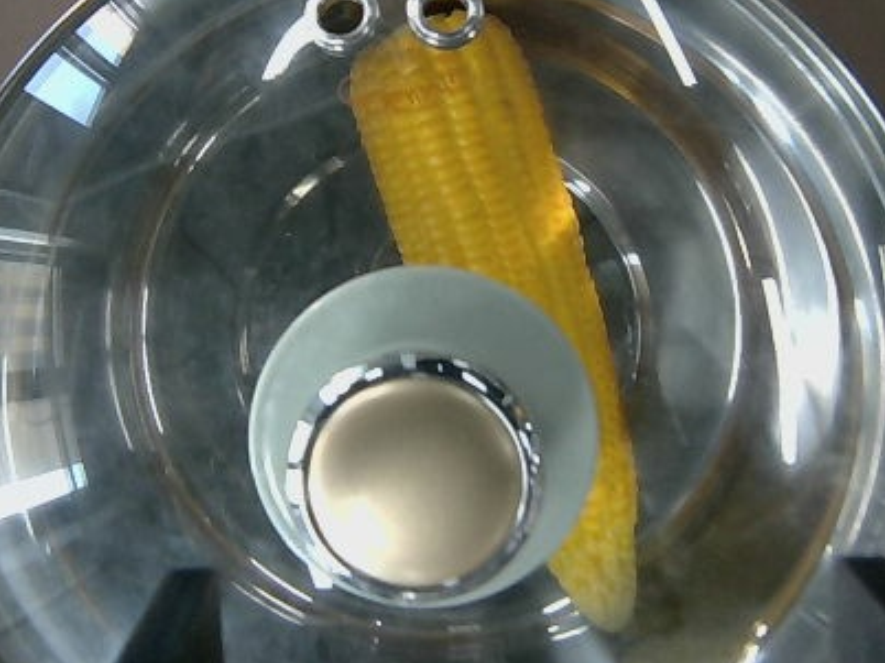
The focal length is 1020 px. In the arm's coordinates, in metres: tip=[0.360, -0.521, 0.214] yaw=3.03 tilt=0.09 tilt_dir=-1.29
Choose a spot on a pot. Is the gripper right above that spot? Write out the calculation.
Pot: at (181, 351)
Where the gripper would land: (516, 539)
Offset right in the picture ~ -0.096 m
Offset up in the picture ~ 0.015 m
Picture right, in the arm's axes = (cos(yaw), sin(yaw)) = (cos(3.03), sin(3.03)) = (-0.994, 0.111)
Picture up, in the arm's axes = (-sin(yaw), cos(yaw)) = (-0.111, -0.994)
Move = offset right * picture right + offset up * picture up = -0.096 * (-0.994, 0.111) + 0.015 * (-0.111, -0.994) = (0.094, -0.026) m
New position = tip + move = (0.360, -0.521) + (0.094, -0.026) = (0.454, -0.547) m
Distance to move = sqrt(0.094**2 + (-0.026)**2) = 0.098 m
Lined up (within 0.02 m)? 0.098 >= 0.02, so no
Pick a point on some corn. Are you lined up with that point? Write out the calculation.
Corn: at (454, 133)
Where the gripper would land: (516, 539)
Offset right in the picture ~ -0.013 m
Offset up in the picture ~ 0.078 m
Picture right, in the arm's axes = (cos(yaw), sin(yaw)) = (cos(3.03), sin(3.03)) = (-0.994, 0.111)
Picture up, in the arm's axes = (-sin(yaw), cos(yaw)) = (-0.111, -0.994)
Move = offset right * picture right + offset up * picture up = -0.013 * (-0.994, 0.111) + 0.078 * (-0.111, -0.994) = (0.004, -0.079) m
New position = tip + move = (0.360, -0.521) + (0.004, -0.079) = (0.364, -0.600) m
Distance to move = sqrt(0.004**2 + (-0.079)**2) = 0.079 m
Lined up (within 0.02 m)? 0.079 >= 0.02, so no
